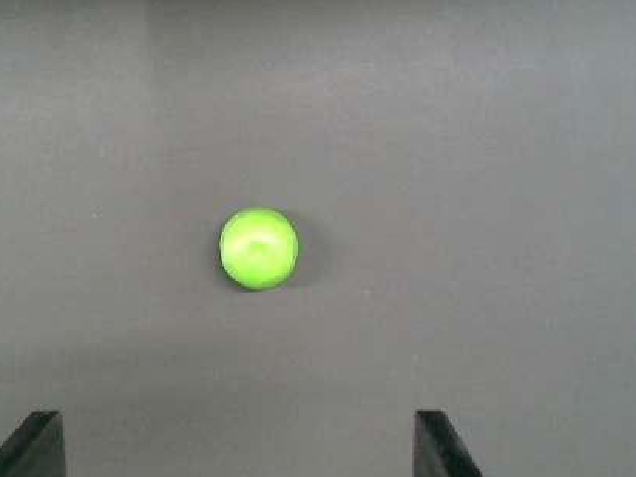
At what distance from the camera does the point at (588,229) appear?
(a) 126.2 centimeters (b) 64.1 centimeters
b
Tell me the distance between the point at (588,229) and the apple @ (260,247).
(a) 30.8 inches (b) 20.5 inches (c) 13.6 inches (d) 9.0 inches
c
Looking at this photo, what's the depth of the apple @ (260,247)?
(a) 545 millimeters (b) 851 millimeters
a
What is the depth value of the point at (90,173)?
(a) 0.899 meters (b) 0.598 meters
b
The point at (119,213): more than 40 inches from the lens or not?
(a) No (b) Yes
a
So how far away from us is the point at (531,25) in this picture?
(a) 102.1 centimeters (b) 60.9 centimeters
b
